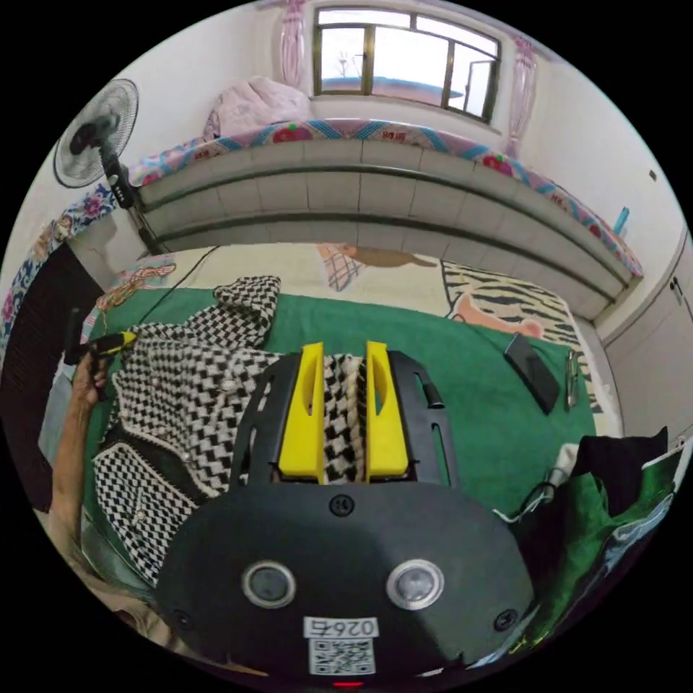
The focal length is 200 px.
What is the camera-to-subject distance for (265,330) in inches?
14.33

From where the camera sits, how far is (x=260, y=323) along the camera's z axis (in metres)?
0.364

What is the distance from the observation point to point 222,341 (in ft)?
1.154
